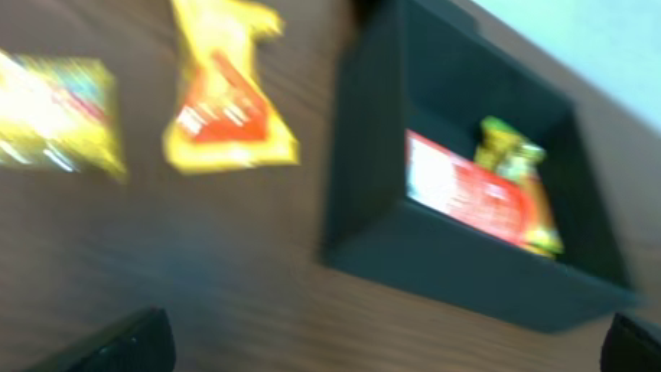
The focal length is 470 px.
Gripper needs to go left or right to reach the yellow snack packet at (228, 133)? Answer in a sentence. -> Relative to my fingers, the yellow snack packet at (228, 133) is on my left.
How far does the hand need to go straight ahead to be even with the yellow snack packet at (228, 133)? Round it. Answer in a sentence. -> Depth-wise, along the approach, the yellow snack packet at (228, 133) lies in front of the fingers by 16 cm.
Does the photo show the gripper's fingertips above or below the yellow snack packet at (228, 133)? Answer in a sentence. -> The gripper's fingertips appear below the yellow snack packet at (228, 133) in the photo.
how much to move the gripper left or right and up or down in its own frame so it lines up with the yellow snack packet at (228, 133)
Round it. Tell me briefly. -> Move 8 cm left and 2 cm down.
